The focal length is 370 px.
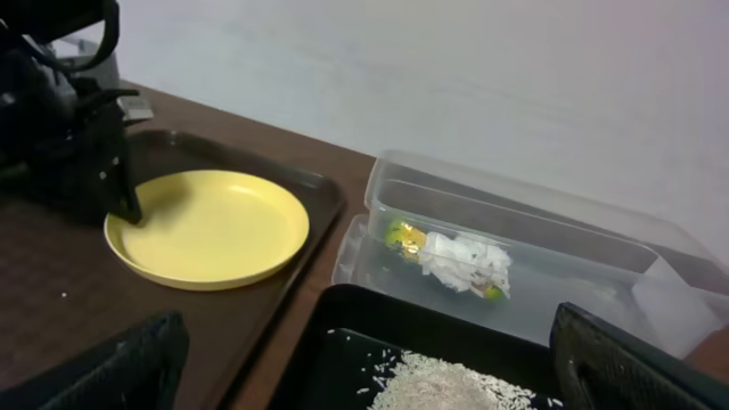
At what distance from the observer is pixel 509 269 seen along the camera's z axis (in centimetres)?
41.1

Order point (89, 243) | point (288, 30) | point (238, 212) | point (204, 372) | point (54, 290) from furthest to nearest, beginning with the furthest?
1. point (288, 30)
2. point (238, 212)
3. point (89, 243)
4. point (54, 290)
5. point (204, 372)

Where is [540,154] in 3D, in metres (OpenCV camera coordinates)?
(0.270, -0.074, 0.553)

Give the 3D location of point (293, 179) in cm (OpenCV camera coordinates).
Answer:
(-9.0, -3.2, 49.3)

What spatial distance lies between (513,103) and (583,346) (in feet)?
1.702

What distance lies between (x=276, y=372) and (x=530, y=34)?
506 millimetres

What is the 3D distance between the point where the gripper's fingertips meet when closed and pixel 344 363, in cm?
20.3

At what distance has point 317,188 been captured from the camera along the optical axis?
0.484 m

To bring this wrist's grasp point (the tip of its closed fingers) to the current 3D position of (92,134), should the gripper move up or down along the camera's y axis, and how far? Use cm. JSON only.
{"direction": "up", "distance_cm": 8.9}

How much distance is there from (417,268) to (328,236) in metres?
0.106

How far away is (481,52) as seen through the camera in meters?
0.517

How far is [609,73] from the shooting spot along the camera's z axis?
1.592 feet

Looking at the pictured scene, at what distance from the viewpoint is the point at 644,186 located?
0.533 meters

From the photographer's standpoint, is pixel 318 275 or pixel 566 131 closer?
pixel 318 275

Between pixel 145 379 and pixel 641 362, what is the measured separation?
0.100 meters

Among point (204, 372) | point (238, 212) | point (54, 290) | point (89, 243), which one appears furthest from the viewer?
point (238, 212)

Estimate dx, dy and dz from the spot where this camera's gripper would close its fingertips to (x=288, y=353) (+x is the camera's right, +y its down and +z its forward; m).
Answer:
(-0.054, 0.077, 0.180)

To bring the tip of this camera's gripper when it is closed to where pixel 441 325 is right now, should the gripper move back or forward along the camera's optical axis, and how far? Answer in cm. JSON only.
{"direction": "forward", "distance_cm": 19.2}

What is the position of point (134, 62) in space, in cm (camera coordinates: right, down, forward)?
(-41.8, -26.1, 67.7)

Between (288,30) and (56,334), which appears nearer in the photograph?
(56,334)

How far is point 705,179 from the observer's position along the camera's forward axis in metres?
0.508

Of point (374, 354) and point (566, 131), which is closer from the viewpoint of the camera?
point (374, 354)

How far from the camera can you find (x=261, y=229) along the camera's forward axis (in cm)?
38.9

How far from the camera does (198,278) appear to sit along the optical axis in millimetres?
313

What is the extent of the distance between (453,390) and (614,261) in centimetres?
25.9

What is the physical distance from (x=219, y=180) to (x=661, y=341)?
1.597 feet

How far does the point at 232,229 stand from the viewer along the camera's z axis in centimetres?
38.1
